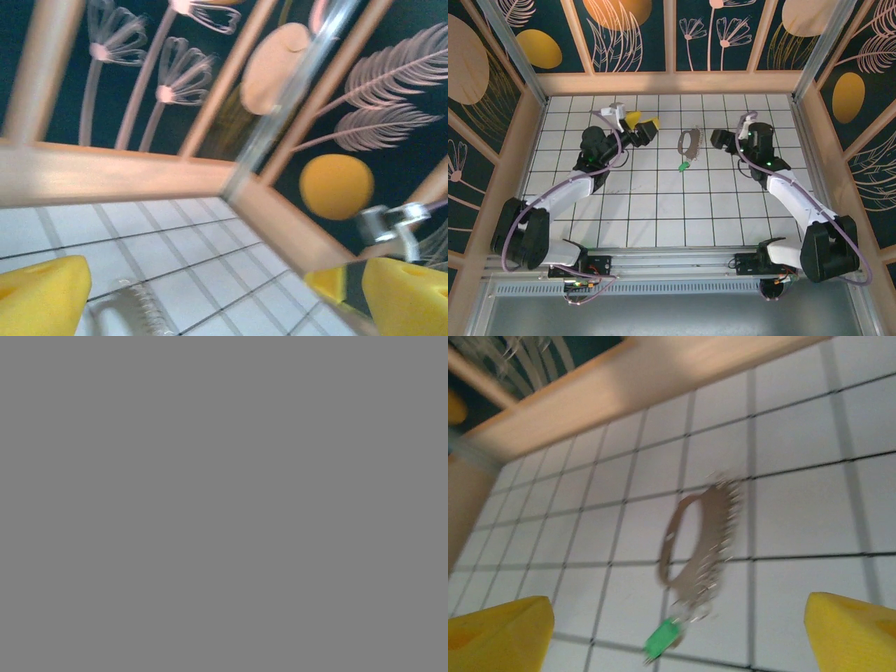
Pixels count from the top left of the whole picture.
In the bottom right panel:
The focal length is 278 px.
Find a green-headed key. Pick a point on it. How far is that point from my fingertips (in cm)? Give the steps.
Where the fingertips would meet: pixel (677, 608), depth ≈ 9.3 cm
Green-headed key: pixel (661, 639), depth ≈ 29.5 cm
Ahead = object depth − fingertip depth = 29.5 − 9.3 = 20.2 cm
Right of the fingertips ≈ -1.3 cm
Down from the fingertips ≈ 10.7 cm
Straight-line distance = √(ahead² + right² + down²) = √(20.2² + (-1.3)² + 10.7²) = 22.9 cm
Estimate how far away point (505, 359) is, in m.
0.495
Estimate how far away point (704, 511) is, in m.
0.345
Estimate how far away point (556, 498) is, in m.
0.545
